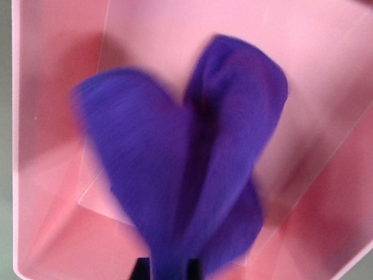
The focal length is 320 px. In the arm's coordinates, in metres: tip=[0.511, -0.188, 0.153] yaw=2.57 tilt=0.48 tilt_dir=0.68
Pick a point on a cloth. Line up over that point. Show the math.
Cloth: pixel (181, 162)
Where the gripper would land: (170, 277)
Gap right in the picture ~ -0.001 m
Gap up in the picture ~ 0.044 m
Picture right, in the arm's axes = (cos(yaw), sin(yaw)) = (cos(2.57), sin(2.57)) = (-0.841, 0.541)
Picture up, in the arm's axes = (-sin(yaw), cos(yaw)) = (-0.541, -0.841)
Move = gap right * picture right + gap up * picture up = -0.001 * (-0.841, 0.541) + 0.044 * (-0.541, -0.841) = (-0.023, -0.038) m
Target = tip + move = (0.511, -0.188) + (-0.023, -0.038) = (0.488, -0.226) m
Distance to move = sqrt((-0.023)**2 + (-0.038)**2) = 0.044 m
Lined up already (within 0.02 m)? 0.044 >= 0.02, so no
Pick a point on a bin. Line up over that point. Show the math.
Bin: pixel (59, 31)
Where the gripper would land: (170, 277)
Gap right in the picture ~ -0.086 m
Gap up in the picture ~ 0.102 m
Picture right, in the arm's axes = (cos(yaw), sin(yaw)) = (cos(2.57), sin(2.57)) = (-0.841, 0.541)
Picture up, in the arm's axes = (-sin(yaw), cos(yaw)) = (-0.541, -0.841)
Move = gap right * picture right + gap up * picture up = -0.086 * (-0.841, 0.541) + 0.102 * (-0.541, -0.841) = (0.017, -0.132) m
Target = tip + move = (0.511, -0.188) + (0.017, -0.132) = (0.528, -0.320) m
Distance to move = sqrt(0.017**2 + (-0.132)**2) = 0.133 m
Lined up already (within 0.02 m)? 0.133 >= 0.02, so no
